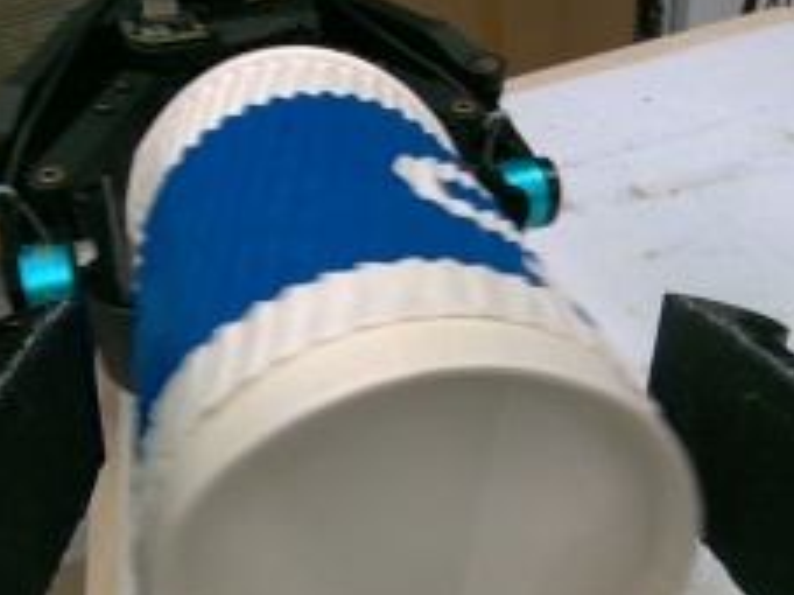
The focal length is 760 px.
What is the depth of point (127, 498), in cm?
29.2
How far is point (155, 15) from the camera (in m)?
0.189
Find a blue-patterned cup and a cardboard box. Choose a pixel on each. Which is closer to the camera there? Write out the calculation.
Blue-patterned cup: pixel (417, 498), depth ~ 6.8 cm
Cardboard box: pixel (543, 12), depth ~ 179.2 cm
Comparison: 6.8 < 179.2
Closer: blue-patterned cup
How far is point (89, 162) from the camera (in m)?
0.155
